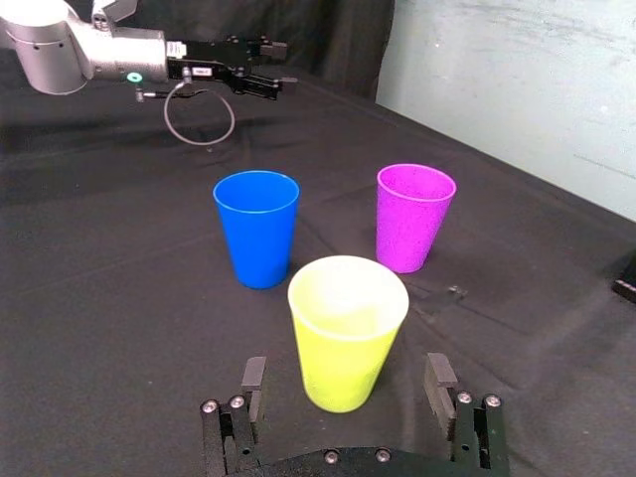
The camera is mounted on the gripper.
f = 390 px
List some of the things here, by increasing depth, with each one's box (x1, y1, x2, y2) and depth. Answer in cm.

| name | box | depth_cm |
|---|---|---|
| yellow cup | [288, 255, 408, 412] | 24.0 |
| purple cup | [377, 164, 456, 273] | 29.2 |
| blue cup | [213, 170, 300, 289] | 33.2 |

